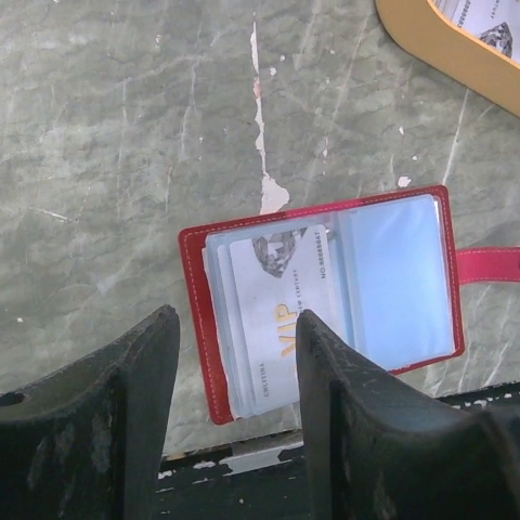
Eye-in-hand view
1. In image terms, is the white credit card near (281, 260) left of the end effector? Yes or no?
no
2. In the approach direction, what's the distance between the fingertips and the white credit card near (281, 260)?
70 mm
